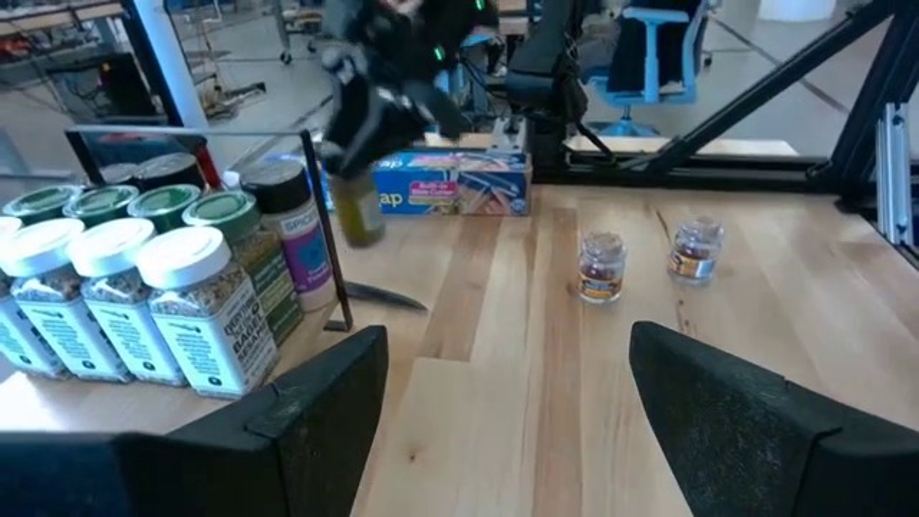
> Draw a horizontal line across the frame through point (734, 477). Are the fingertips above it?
yes
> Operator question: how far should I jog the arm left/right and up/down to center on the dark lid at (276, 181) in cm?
13.4 to the left, then 0.1 up
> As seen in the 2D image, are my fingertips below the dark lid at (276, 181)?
yes
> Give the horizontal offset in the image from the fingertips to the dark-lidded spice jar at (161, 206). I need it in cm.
20.4 to the left
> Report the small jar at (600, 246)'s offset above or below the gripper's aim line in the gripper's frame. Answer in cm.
6.9 down
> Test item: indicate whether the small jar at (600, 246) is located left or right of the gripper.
right
